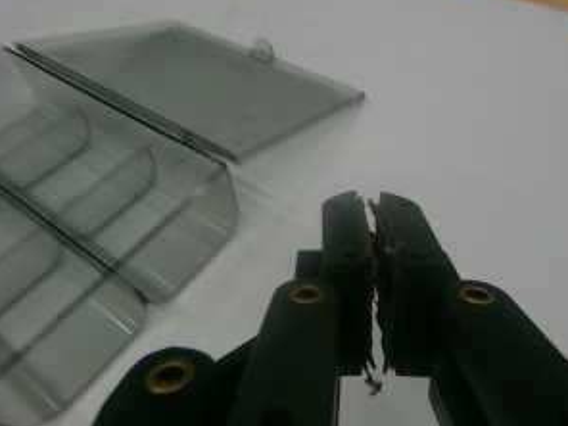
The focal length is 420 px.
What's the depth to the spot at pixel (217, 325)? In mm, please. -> 190 millimeters
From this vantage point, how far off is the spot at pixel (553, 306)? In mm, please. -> 178 millimeters
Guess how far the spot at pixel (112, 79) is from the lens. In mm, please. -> 315 millimeters
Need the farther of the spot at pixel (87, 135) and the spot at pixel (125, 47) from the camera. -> The spot at pixel (125, 47)
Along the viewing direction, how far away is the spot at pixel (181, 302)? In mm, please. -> 199 millimeters
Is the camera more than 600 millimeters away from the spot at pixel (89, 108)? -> No
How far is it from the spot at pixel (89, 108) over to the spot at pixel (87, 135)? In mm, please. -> 29 millimeters
